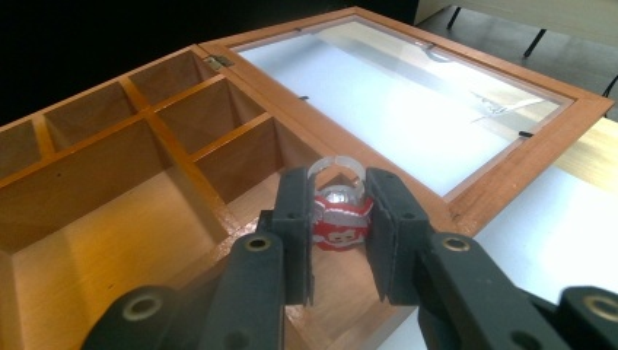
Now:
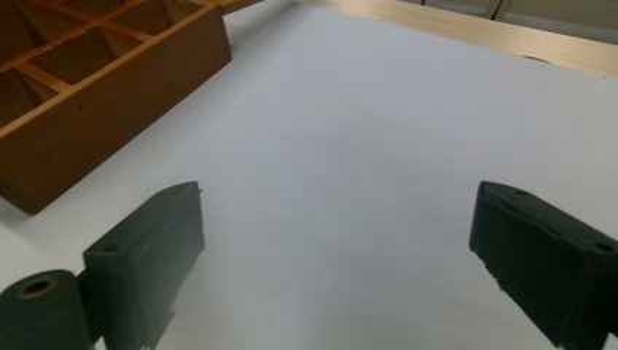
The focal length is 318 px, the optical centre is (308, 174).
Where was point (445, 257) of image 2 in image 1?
out of view
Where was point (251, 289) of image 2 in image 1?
out of view
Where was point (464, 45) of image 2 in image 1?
out of view
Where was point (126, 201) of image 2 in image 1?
out of view
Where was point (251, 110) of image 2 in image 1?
out of view
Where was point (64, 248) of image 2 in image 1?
out of view
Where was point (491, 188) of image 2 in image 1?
on the gripper
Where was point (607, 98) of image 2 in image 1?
out of view
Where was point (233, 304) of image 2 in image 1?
out of view
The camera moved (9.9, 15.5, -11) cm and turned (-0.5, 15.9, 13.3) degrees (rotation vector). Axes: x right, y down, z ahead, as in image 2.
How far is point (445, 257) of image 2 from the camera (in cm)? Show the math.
In image 1: out of view, so can't triangulate
Depth by eye ~ 16.5 cm
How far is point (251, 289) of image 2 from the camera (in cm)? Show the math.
In image 1: out of view, so can't triangulate
Depth by eye ~ 16.0 cm
